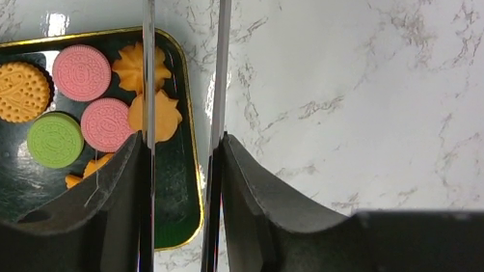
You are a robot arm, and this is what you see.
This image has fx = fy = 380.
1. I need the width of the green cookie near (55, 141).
approx. 4 centimetres
